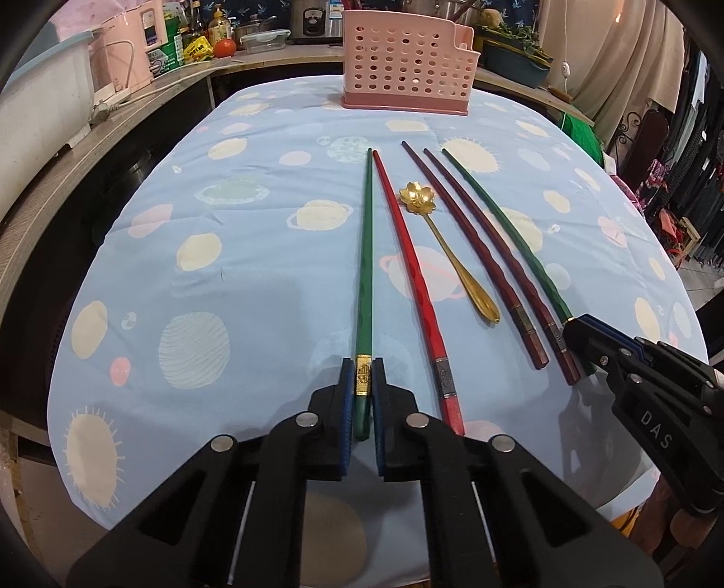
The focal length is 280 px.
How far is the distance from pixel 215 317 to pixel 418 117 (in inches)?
12.82

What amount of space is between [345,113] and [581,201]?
30.3cm

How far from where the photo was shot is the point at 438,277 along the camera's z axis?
0.528ft

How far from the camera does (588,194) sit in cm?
24.2

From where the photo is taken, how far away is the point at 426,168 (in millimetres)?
224

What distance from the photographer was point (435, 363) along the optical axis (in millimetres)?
130

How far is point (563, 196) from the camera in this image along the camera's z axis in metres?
0.229

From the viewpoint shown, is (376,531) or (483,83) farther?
(483,83)

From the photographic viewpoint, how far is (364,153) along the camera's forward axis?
238 millimetres

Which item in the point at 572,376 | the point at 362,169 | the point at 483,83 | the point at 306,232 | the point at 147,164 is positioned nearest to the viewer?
the point at 572,376

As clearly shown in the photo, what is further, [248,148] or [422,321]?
[248,148]

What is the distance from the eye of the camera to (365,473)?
0.102 metres

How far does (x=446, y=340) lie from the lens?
0.454 feet

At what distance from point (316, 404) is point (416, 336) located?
2.66 inches

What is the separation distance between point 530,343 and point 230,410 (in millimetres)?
162

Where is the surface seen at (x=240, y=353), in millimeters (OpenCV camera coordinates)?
(-62, 30, 129)

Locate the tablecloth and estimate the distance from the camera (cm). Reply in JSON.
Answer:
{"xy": [181, 235], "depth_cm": 17.3}

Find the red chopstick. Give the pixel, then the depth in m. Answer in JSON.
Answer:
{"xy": [407, 253], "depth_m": 0.168}

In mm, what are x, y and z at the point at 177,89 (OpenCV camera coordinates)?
(-301, -332, 282)

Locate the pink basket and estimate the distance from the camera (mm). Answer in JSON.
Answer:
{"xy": [407, 64], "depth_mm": 263}
